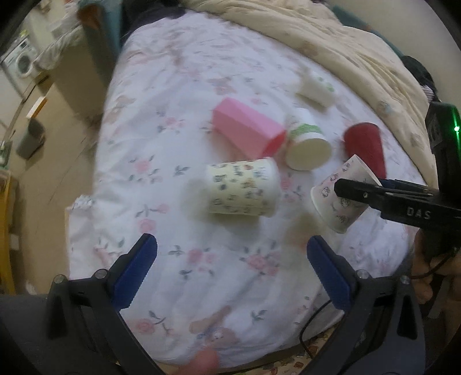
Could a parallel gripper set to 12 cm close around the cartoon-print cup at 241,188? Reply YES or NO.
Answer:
YES
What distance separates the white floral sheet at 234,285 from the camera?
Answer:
17.8 cm
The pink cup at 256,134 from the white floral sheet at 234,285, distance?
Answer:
17.6 cm
